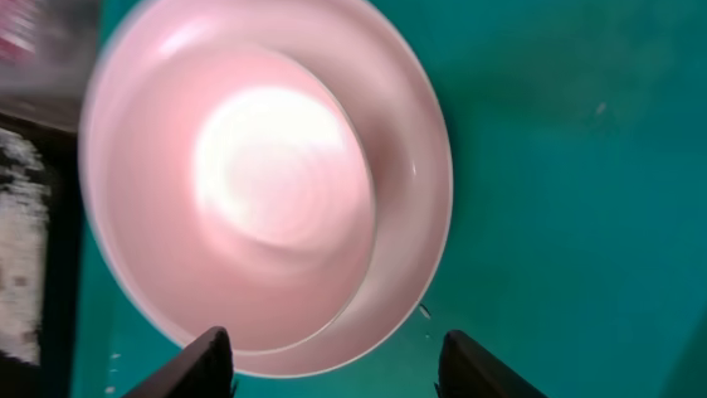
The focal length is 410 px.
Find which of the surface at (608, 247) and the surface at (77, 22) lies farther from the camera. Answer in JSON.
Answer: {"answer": "surface at (77, 22)"}
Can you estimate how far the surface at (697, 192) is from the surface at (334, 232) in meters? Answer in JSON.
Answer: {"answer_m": 0.141}
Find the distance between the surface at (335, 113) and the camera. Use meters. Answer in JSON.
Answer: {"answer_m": 0.177}
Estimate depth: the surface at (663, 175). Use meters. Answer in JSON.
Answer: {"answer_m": 0.160}
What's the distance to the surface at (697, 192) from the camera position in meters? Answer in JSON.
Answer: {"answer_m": 0.158}
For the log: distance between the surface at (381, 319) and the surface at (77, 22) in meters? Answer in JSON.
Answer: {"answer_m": 0.213}
